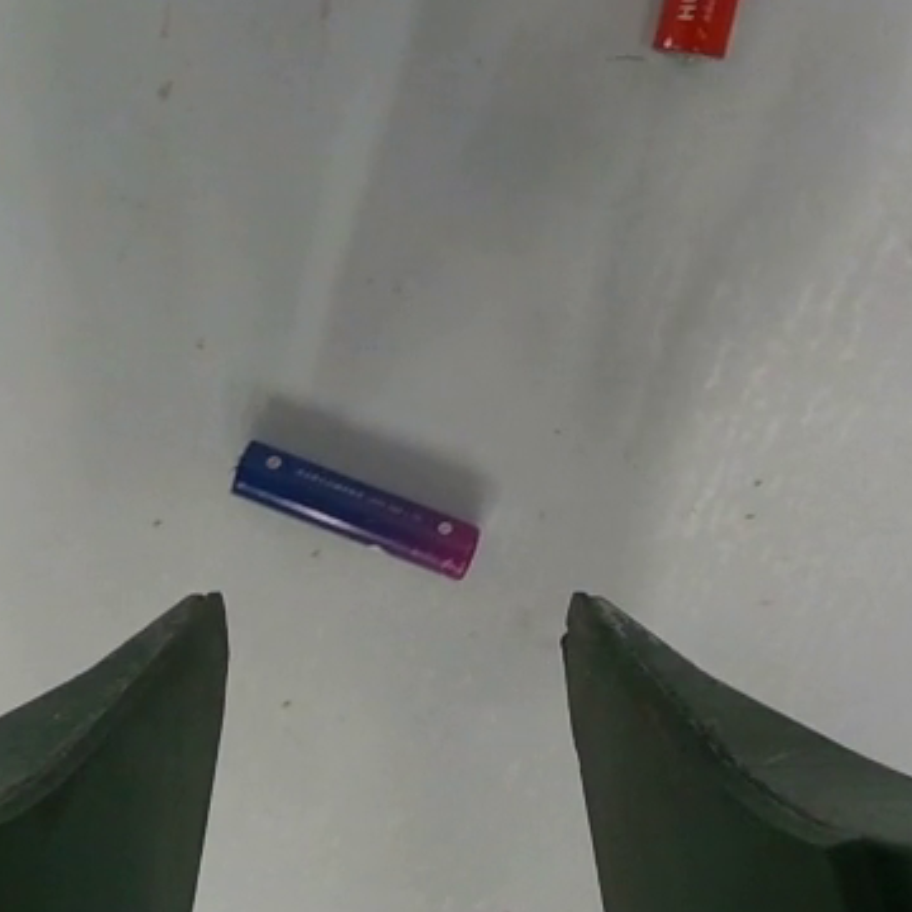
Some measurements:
sideways alignment to the red battery at (697, 24)	Right: 4.2 centimetres.
jaw tip to the blue-purple battery at (279, 480) distance	3.4 centimetres.
the red battery at (697, 24) ahead of fingertips along the gripper's pointing direction	5.4 centimetres.
